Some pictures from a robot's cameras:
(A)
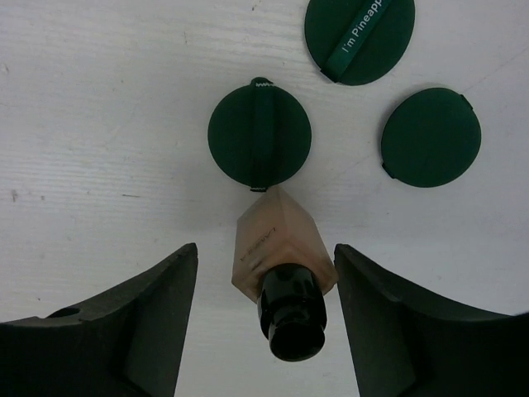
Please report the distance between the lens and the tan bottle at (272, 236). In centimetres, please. 13.2 centimeters.
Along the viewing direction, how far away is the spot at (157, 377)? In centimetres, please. 9.6 centimeters.
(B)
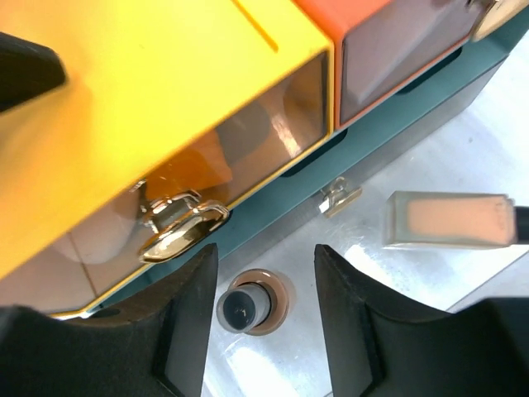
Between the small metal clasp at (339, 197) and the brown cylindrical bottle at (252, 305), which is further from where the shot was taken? The small metal clasp.
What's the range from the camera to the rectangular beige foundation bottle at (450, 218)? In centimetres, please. 19.3 centimeters.
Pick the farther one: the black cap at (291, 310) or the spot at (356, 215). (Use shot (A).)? The spot at (356, 215).
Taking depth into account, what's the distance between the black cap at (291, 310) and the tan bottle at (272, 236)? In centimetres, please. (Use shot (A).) 3.7 centimeters.
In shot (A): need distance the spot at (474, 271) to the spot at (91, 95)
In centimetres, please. 24.5 centimeters.
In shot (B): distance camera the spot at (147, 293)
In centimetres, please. 9.0 centimeters.
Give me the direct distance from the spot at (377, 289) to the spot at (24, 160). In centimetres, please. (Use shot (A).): 18.2 centimeters.
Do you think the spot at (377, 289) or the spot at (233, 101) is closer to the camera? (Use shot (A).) The spot at (377, 289).
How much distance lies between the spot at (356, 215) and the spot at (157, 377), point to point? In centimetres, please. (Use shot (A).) 13.3 centimeters.
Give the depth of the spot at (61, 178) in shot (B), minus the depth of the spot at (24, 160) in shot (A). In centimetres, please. -6.0 centimeters.
